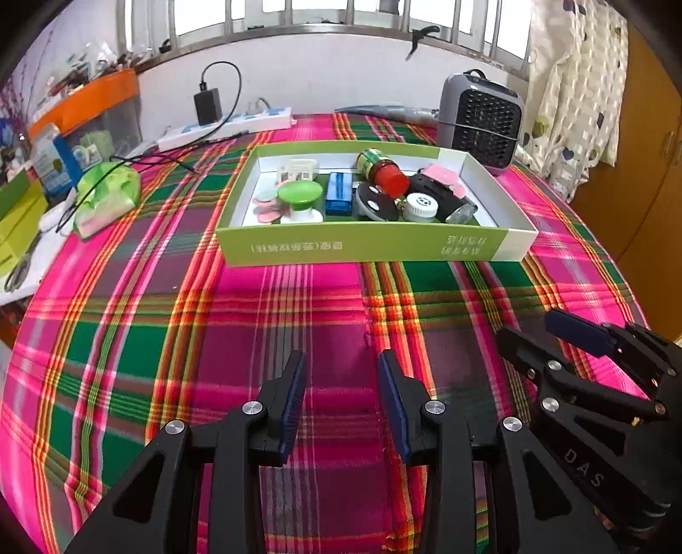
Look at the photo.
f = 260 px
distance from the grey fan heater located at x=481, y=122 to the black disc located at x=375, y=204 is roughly 20.7 centimetres
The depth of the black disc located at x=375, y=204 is 19.1 centimetres.
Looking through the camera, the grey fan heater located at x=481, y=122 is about 23.8 centimetres away.
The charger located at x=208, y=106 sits 32.9 centimetres from the camera.
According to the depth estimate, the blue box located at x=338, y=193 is 20.3 centimetres from the camera.
